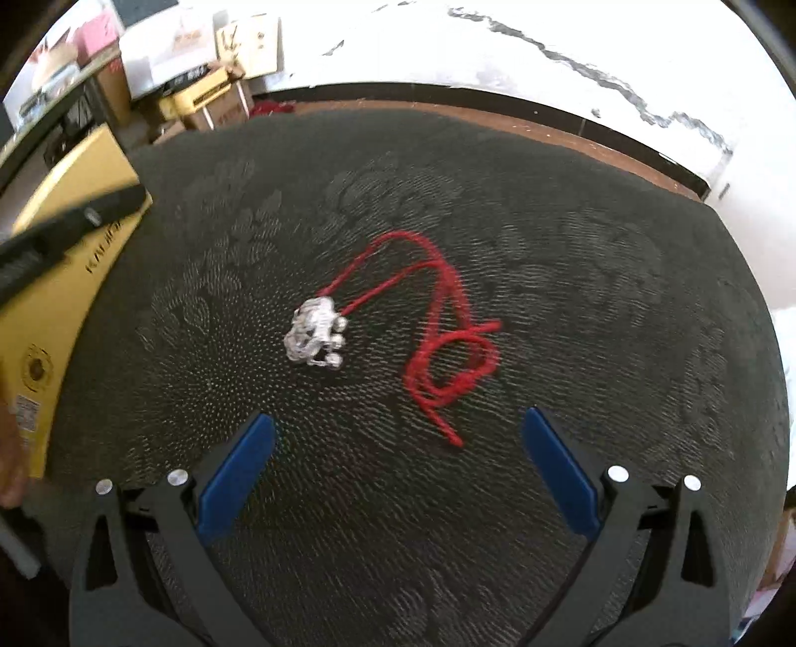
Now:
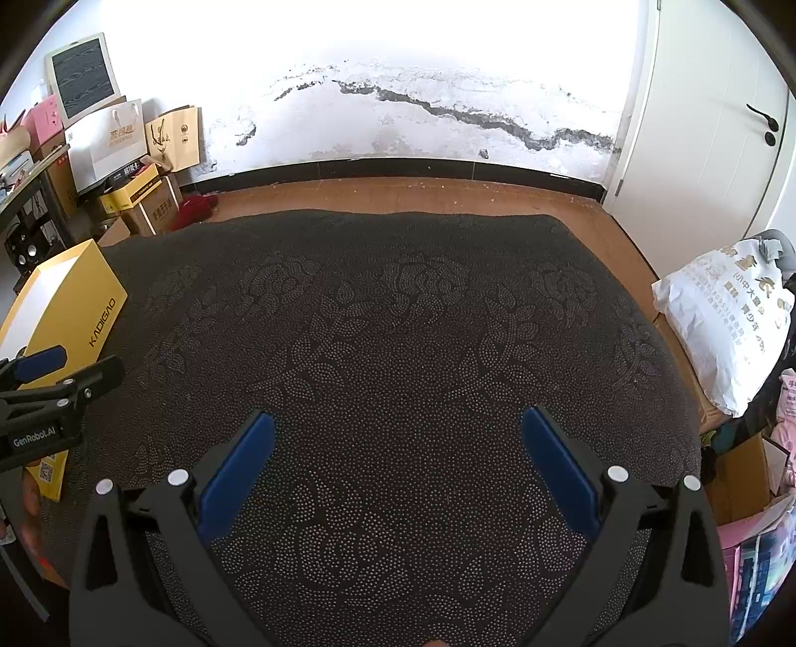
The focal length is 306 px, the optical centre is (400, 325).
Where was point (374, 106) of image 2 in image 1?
[483, 35]
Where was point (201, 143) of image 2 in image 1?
[280, 52]
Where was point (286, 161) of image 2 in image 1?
[377, 78]
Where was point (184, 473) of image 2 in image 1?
on the gripper
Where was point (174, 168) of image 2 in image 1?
[247, 74]
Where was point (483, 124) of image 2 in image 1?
[600, 81]
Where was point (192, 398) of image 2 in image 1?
[215, 387]
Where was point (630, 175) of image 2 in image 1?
[738, 183]
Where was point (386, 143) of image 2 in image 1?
[492, 76]
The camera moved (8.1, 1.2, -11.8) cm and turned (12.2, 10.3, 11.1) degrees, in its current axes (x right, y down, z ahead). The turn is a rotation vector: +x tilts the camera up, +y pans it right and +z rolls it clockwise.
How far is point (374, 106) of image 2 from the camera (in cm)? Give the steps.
Same point in image 1: (483, 35)
Lens distortion: too large to triangulate
Depth by eye ≈ 114.9 cm
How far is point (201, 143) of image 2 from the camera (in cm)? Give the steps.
Same point in image 1: (280, 52)
Lens distortion: too large to triangulate
Depth by eye ≈ 117.5 cm
